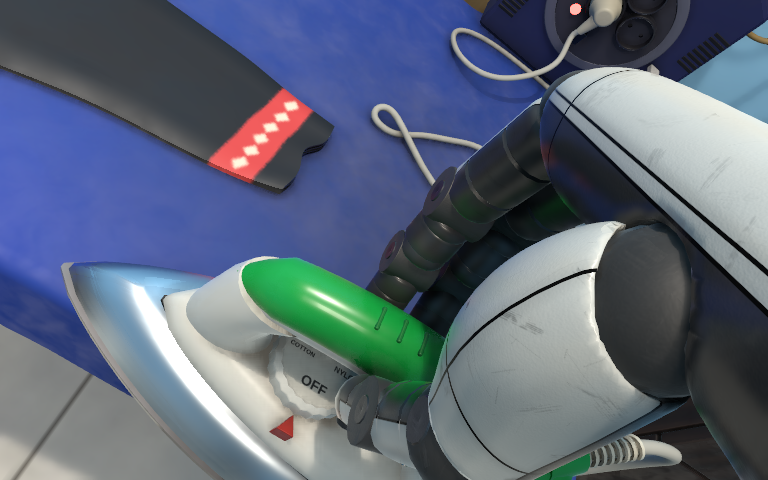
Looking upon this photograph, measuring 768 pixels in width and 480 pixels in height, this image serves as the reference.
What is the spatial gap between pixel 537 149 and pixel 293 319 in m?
0.109

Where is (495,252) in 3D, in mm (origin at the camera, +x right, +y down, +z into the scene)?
(47, 5, 237)

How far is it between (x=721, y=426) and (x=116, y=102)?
1.457 ft

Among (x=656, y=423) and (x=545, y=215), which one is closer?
(x=545, y=215)

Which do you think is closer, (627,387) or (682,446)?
(627,387)

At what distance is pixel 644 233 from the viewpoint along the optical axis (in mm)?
102

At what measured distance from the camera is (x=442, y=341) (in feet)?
0.750

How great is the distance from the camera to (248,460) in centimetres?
26.4

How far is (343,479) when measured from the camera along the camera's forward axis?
10.22 inches

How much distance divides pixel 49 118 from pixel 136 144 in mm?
59

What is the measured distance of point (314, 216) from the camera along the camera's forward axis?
486 millimetres

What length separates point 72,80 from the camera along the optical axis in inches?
16.27

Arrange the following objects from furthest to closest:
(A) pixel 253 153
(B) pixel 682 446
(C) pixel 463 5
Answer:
1. (C) pixel 463 5
2. (B) pixel 682 446
3. (A) pixel 253 153

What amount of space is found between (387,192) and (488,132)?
19.1 cm

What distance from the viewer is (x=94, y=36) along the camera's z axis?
0.437 metres

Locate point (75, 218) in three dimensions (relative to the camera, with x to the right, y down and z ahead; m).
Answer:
(-0.209, -0.015, 0.382)

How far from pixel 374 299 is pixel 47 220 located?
0.267 meters

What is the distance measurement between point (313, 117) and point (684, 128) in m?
0.436

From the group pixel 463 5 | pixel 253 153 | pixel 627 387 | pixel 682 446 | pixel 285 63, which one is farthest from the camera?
pixel 463 5

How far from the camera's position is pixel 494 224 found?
232mm

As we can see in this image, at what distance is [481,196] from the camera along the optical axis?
7.74 inches

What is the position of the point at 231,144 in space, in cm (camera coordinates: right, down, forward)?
(-12.5, -7.8, 46.1)

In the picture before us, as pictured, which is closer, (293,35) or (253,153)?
(253,153)
